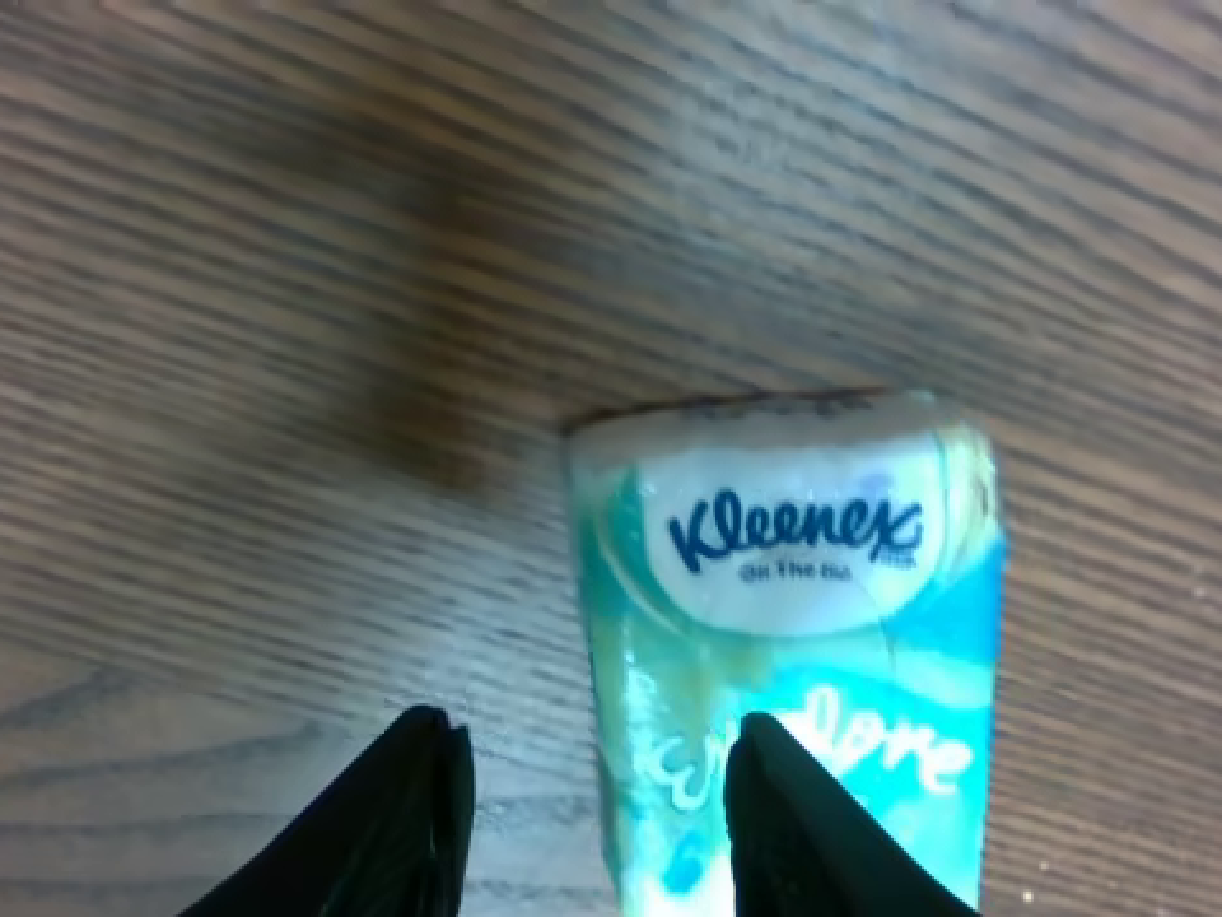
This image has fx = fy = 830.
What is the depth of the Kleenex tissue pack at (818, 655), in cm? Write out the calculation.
Real size ~ 5.4 cm
Edges: (592, 673), (999, 642)
Size in the image = sqrt((999 - 592)**2 + (673 - 642)**2) = 408 px
Depth = focal length * real size / size in the image = 830 * 5.4 / 408 = 11.0 cm
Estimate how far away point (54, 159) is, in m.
0.107
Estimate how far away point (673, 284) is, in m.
0.115
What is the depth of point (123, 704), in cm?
13.2
